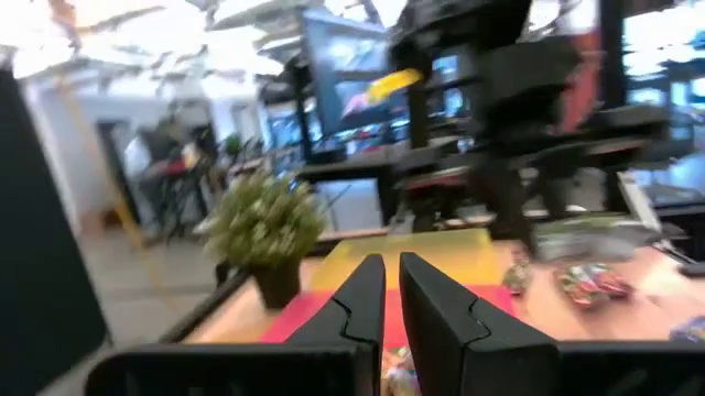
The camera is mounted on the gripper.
The camera sees the spot at (x=196, y=127) at a depth of 4.22 m.
The camera sees the spot at (x=140, y=267) at a depth of 3.63 m.
The camera sees the spot at (x=26, y=37) at a depth of 3.54 m.
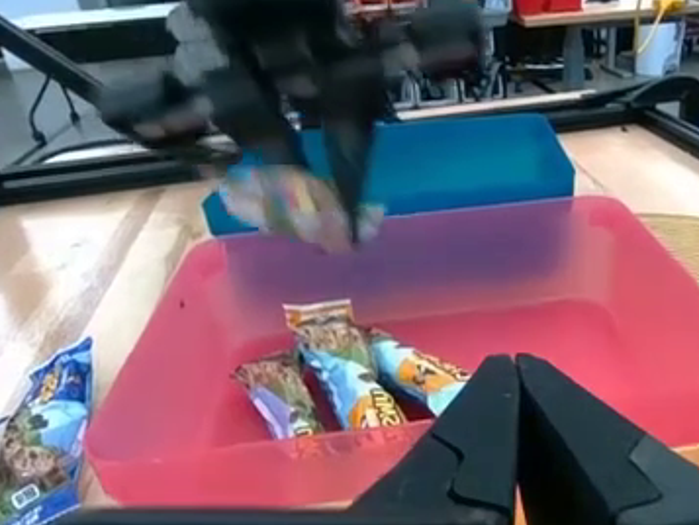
The camera sees the spot at (x=570, y=353) at a depth of 0.33 m.
The camera sees the spot at (x=169, y=239) at a depth of 0.57 m.
The camera sees the spot at (x=478, y=214) at a depth of 0.37 m.
